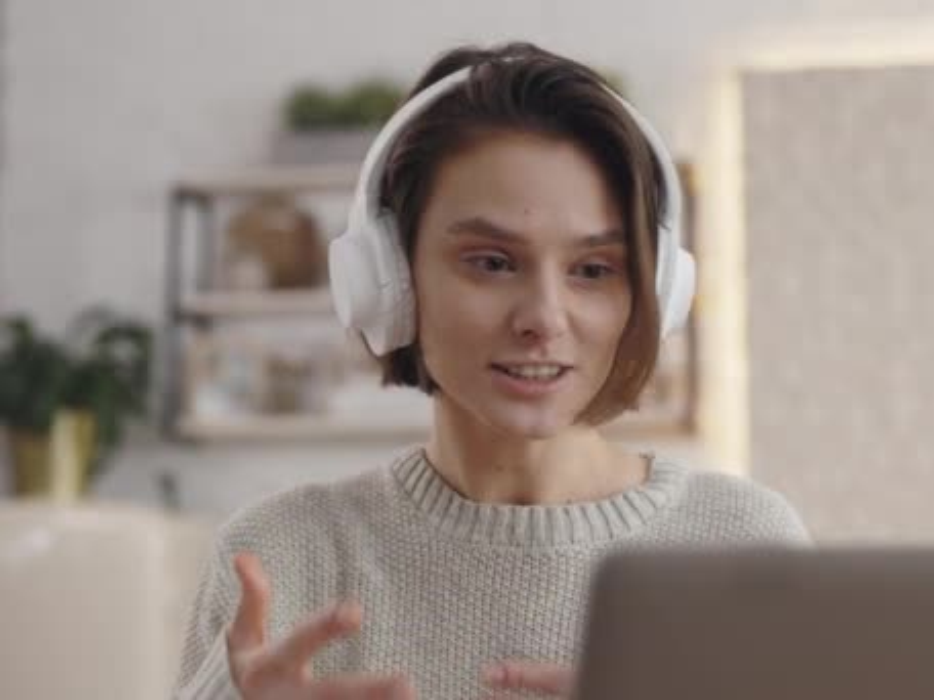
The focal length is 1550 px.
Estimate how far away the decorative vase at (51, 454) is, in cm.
307.2
